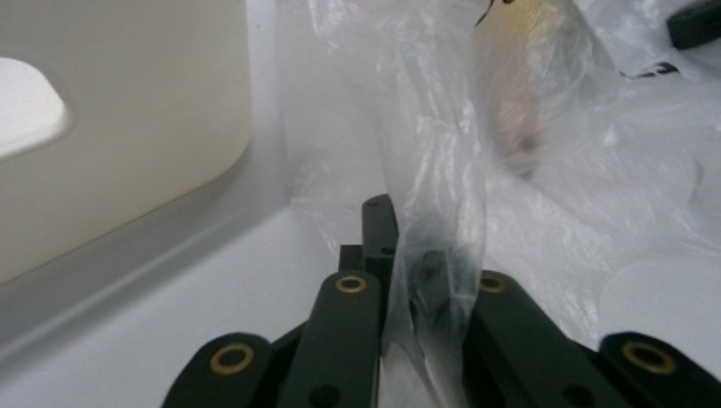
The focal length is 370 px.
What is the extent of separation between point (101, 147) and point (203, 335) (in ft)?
0.21

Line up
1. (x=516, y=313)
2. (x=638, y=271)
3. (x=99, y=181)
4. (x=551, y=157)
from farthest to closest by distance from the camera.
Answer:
(x=551, y=157) > (x=638, y=271) > (x=99, y=181) > (x=516, y=313)

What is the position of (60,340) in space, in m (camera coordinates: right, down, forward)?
(-0.091, 0.041, 0.111)

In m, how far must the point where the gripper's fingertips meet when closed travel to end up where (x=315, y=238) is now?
0.04

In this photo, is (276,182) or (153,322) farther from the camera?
(276,182)

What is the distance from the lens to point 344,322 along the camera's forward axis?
63 mm

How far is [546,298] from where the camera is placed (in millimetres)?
124

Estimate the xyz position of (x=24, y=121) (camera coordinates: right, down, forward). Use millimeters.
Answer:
(-76, -19, 83)

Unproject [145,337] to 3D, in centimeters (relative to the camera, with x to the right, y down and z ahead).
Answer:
(-6.7, 4.2, 11.4)

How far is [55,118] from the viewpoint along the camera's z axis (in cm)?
8.4

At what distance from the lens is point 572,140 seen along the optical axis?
0.608 ft

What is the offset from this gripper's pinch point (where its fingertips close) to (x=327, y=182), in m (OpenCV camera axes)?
(-0.023, -0.016, 0.035)

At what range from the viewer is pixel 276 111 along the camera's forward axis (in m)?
0.17

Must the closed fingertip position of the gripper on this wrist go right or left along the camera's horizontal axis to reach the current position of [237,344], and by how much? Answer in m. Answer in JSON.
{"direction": "left", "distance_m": 0.030}

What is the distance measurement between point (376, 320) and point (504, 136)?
0.14 m

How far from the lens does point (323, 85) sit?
0.550 ft

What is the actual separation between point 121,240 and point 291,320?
67 mm

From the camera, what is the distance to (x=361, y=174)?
0.486ft

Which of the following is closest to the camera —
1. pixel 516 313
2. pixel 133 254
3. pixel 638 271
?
pixel 516 313

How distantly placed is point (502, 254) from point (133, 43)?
0.13 metres

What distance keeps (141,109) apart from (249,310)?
0.07 m

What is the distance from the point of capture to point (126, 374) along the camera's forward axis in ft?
0.35

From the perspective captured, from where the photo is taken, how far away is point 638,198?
169 mm

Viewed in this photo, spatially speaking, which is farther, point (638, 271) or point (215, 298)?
point (638, 271)

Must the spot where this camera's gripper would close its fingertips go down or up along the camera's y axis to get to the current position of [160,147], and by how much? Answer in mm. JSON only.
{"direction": "up", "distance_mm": 25}

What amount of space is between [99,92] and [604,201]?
0.19m

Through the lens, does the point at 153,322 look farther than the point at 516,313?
Yes
